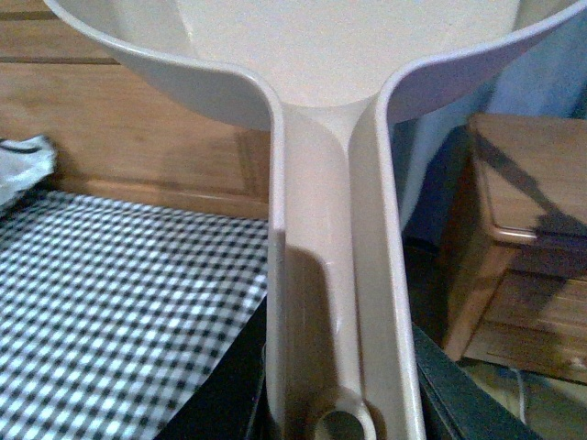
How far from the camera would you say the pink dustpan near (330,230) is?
9.8cm
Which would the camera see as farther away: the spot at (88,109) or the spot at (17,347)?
The spot at (88,109)
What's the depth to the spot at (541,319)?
60.4cm
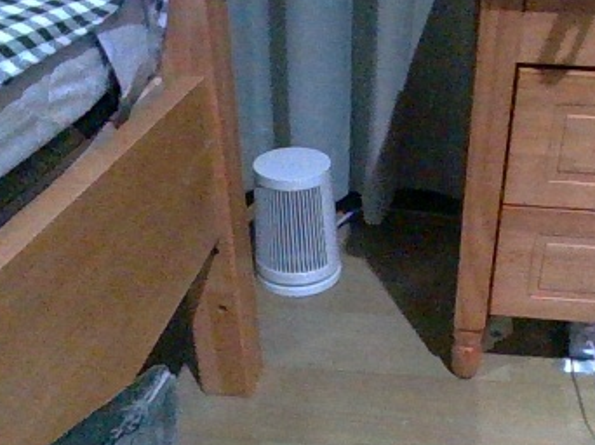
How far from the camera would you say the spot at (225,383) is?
82.7cm
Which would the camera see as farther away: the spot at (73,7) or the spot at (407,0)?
The spot at (407,0)
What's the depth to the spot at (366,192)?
108.0cm
